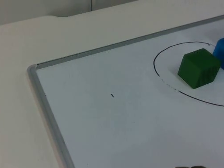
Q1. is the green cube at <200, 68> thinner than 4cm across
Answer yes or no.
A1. No.

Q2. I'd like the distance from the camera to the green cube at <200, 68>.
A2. Roughly 50cm.

